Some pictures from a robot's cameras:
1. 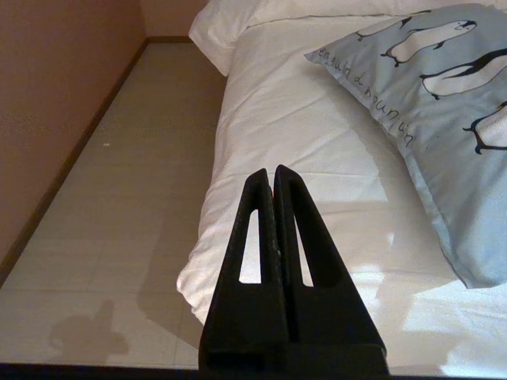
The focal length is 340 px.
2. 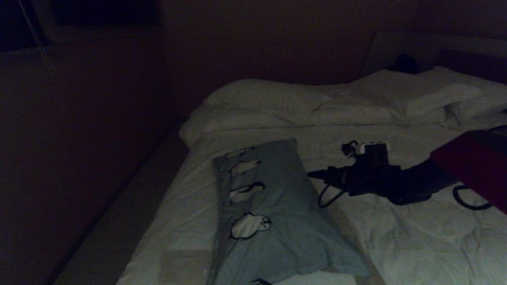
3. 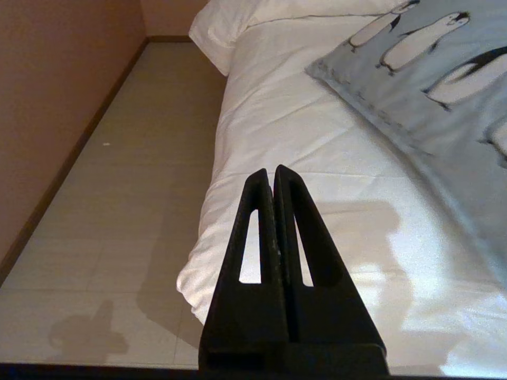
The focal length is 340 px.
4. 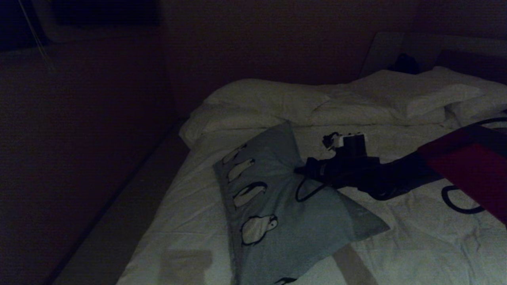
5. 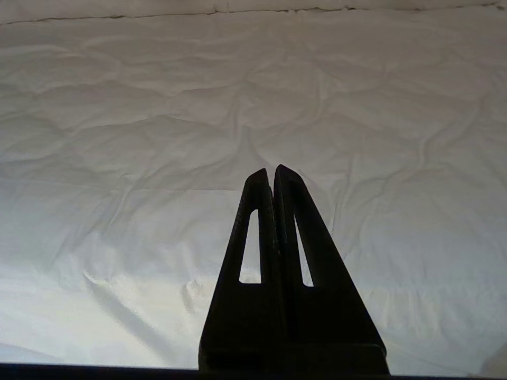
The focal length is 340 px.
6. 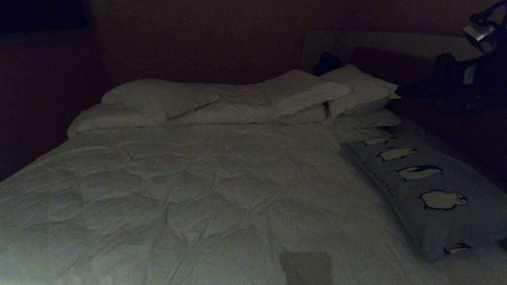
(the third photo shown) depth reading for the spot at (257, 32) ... 36.9 inches.
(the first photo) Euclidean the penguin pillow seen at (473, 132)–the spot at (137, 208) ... 42.6 inches.
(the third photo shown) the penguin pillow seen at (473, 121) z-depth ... 15.4 inches.
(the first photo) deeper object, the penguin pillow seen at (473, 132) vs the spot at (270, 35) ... The spot at (270, 35).
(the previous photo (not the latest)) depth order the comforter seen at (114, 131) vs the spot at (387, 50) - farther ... The spot at (387, 50).
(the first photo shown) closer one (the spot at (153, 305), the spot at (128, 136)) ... The spot at (153, 305).
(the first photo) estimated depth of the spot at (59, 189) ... 51.1 inches.
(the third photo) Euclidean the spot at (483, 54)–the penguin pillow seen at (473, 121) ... 4.9 inches.
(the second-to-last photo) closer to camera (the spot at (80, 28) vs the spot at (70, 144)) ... The spot at (70, 144).
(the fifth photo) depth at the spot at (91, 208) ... 18.1 inches.
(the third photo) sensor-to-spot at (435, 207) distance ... 18.3 inches.
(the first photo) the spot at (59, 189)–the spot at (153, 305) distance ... 26.0 inches.
